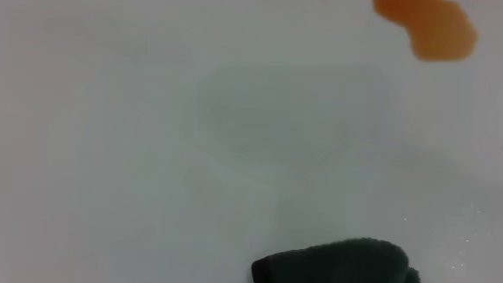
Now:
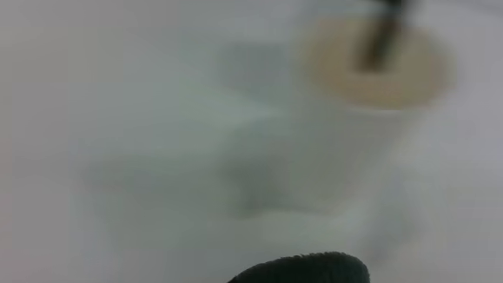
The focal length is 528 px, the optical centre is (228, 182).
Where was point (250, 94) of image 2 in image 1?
out of view
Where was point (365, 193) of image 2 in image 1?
out of view
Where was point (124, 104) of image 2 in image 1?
out of view
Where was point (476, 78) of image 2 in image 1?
out of view
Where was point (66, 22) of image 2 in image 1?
out of view
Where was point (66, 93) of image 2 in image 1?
out of view
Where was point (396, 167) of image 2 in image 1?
out of view
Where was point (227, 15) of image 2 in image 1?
out of view
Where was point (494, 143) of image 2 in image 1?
out of view
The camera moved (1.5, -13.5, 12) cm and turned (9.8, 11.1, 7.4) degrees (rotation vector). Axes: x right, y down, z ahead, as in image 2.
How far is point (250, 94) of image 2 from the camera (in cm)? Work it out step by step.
Same point in image 1: out of view, so can't triangulate
Depth by eye ~ 33.4 cm
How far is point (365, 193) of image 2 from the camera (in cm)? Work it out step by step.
Same point in image 1: out of view, so can't triangulate
Depth by eye ~ 28.9 cm
